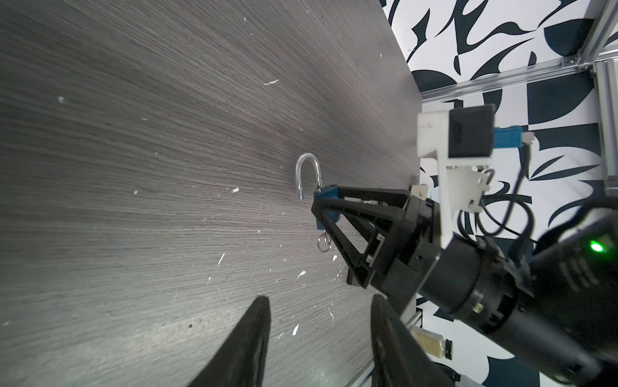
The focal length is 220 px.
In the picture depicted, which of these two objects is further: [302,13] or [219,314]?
[302,13]

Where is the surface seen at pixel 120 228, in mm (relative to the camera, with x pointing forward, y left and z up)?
(144, 119, -21)

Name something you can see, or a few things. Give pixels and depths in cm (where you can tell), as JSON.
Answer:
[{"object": "held padlock", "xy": [330, 194], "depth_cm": 21.4}, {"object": "key ring", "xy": [323, 243]}]

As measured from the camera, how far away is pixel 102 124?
0.136m

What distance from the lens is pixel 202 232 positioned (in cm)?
18.3

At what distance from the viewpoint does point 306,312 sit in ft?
0.938

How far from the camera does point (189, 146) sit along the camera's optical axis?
17.4 centimetres

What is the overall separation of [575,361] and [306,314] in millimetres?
232

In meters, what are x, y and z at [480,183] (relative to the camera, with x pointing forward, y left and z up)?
(0.150, -0.123, 0.006)

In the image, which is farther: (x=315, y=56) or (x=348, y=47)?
(x=348, y=47)

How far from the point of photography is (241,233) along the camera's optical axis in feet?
0.691

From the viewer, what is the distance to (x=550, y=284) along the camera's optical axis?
0.122 meters

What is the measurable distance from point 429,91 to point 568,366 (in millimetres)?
863

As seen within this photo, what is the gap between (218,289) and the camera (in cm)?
19.5

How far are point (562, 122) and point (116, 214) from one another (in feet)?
3.222

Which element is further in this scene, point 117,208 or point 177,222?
point 177,222

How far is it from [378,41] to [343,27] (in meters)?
0.159

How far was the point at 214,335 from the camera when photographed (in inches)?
7.61
